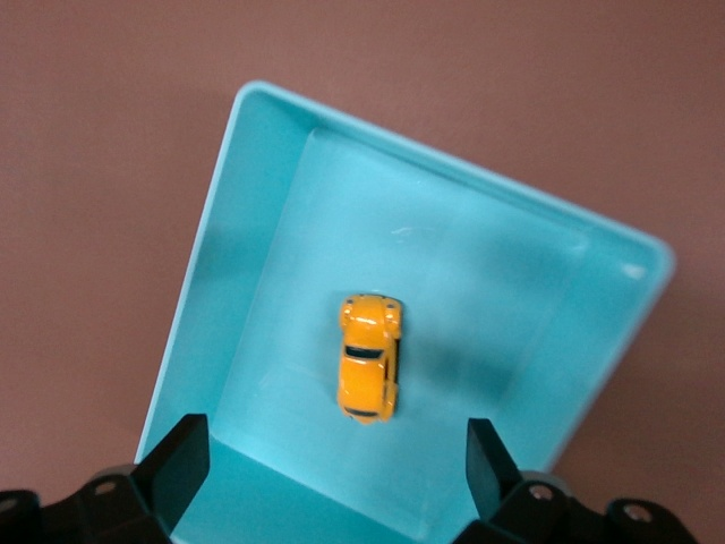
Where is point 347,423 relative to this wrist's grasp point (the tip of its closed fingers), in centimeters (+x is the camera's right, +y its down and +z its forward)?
(-0.6, 6.5, 21.7)

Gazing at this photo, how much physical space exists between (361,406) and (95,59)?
354mm

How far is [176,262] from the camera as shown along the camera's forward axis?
0.382 meters

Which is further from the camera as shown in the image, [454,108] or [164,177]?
[164,177]

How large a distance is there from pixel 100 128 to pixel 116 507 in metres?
0.366

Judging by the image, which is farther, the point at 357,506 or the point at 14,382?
the point at 14,382

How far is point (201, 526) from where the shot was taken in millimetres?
333

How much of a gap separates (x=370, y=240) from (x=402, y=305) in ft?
0.187

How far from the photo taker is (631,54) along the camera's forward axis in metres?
0.282

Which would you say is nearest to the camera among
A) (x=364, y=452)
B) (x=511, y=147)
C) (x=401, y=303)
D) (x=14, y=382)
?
(x=511, y=147)

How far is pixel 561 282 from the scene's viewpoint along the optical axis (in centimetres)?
32.0

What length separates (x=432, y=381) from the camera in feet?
1.171

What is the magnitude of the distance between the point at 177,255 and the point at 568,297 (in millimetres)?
318

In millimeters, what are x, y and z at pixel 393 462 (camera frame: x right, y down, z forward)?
(24, 161, 379)

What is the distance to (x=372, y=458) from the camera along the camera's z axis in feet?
1.255

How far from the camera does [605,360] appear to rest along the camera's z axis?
243 mm

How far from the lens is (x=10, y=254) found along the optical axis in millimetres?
415

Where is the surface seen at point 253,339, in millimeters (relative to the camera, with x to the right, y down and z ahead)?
(-98, 54, 381)

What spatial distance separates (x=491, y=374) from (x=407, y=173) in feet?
0.554

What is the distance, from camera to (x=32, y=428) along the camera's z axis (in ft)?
1.490

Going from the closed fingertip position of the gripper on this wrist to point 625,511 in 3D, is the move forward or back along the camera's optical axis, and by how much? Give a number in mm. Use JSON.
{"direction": "back", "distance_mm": 67}

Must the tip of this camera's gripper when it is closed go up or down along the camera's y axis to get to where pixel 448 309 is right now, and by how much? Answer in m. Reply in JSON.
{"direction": "up", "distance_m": 0.037}

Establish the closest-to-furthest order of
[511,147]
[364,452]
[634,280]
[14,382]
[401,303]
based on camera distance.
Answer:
[634,280] → [511,147] → [401,303] → [364,452] → [14,382]

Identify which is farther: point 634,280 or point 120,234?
point 120,234

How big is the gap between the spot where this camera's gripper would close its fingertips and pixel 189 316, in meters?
0.172

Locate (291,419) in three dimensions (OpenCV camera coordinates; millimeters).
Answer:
(-66, 128, 391)

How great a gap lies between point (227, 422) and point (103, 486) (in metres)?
0.316
